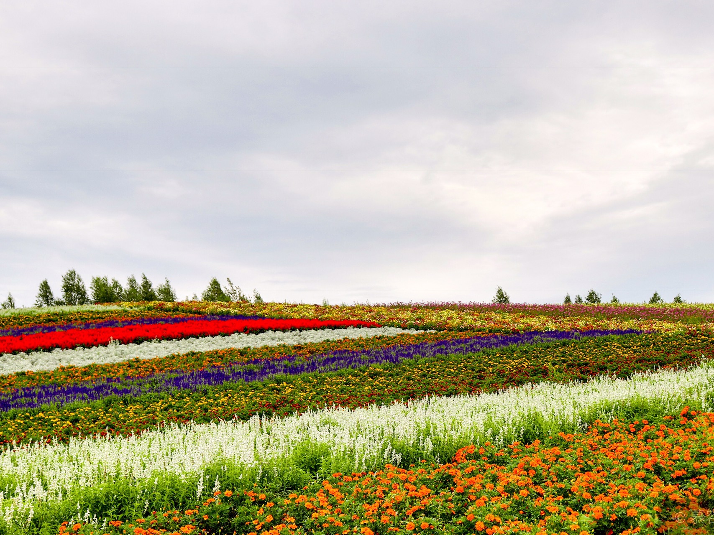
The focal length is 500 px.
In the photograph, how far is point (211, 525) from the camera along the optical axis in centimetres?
495

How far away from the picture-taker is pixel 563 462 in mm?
5801

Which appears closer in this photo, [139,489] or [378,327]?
[139,489]

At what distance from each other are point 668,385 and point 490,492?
6722 mm

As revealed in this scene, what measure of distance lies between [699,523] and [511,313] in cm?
2533

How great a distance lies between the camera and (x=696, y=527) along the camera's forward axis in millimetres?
4042

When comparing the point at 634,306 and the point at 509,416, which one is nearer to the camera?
the point at 509,416

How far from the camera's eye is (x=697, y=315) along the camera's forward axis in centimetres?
2738

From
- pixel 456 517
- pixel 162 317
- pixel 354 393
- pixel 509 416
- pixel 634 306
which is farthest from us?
pixel 634 306

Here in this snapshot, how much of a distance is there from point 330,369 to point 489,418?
239 inches

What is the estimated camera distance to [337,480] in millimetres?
5758

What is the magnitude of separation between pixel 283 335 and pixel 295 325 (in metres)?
1.92

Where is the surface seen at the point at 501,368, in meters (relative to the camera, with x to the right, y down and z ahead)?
(3.73, 2.62, 12.86)

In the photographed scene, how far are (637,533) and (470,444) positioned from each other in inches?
113

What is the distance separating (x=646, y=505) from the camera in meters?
4.43

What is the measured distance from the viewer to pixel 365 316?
26.1 m

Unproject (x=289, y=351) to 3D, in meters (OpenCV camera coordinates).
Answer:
(-2.24, 2.81, 16.80)

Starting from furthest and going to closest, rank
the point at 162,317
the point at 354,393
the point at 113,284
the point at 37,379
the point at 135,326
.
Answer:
the point at 113,284, the point at 162,317, the point at 135,326, the point at 37,379, the point at 354,393

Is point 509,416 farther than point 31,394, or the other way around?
point 31,394

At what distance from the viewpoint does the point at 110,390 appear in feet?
38.9

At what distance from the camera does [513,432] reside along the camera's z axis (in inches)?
282

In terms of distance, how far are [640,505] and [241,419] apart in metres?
6.86

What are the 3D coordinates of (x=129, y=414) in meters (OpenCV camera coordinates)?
(-4.40, 2.87, 9.83)
